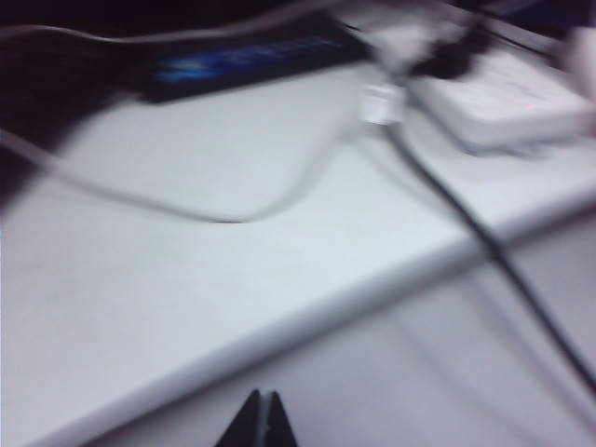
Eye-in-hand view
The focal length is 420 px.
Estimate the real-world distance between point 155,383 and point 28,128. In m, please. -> Close to 0.202 meters.
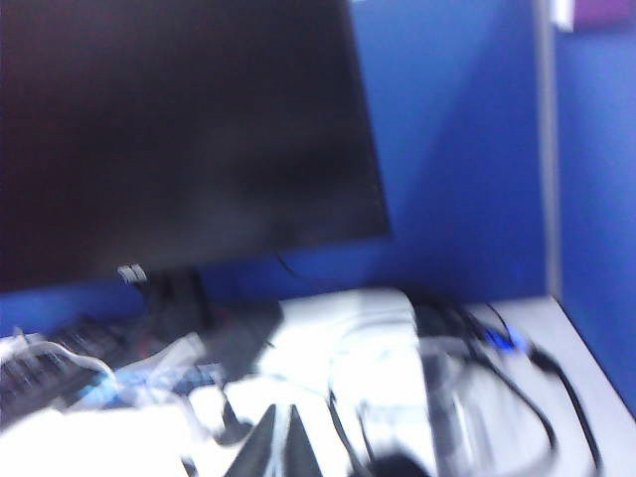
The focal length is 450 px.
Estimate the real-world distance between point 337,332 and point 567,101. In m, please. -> Close to 0.375 meters.
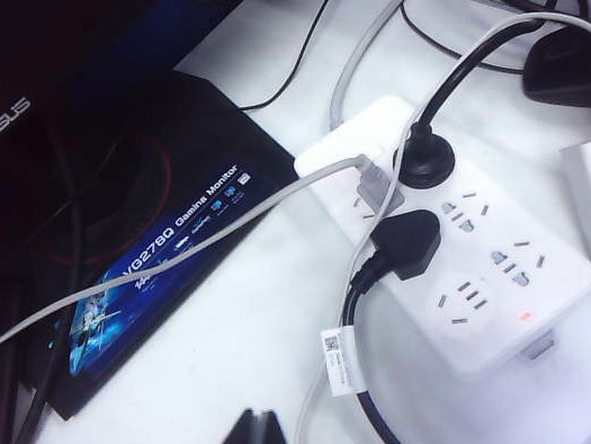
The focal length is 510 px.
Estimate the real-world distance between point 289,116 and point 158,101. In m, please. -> Close to 0.122 meters.
